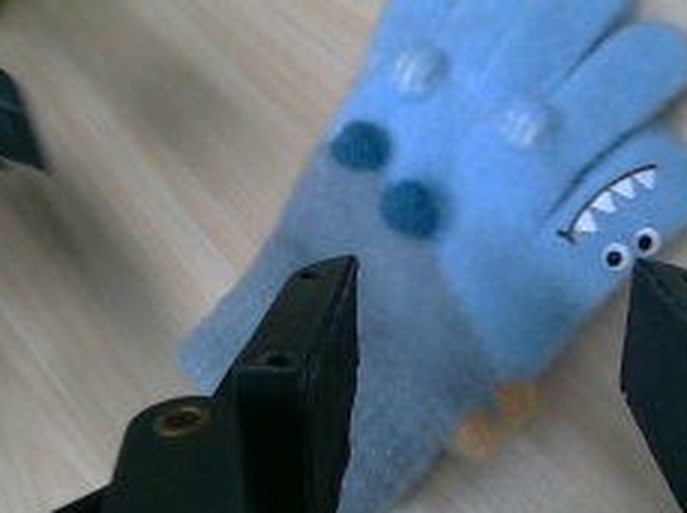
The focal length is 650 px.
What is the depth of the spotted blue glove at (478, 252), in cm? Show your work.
Actual size ≈ 7.1 cm
Edges: (340, 114), (565, 339)
Apparent size = sqrt((565 - 340)^2 + (339 - 114)^2) = 318 px
Distance = focal length * actual size / apparent size = 650 * 7.1 / 318 = 14.5 cm
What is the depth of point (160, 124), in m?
0.20
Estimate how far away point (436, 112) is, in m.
0.15
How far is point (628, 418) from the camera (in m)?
0.14
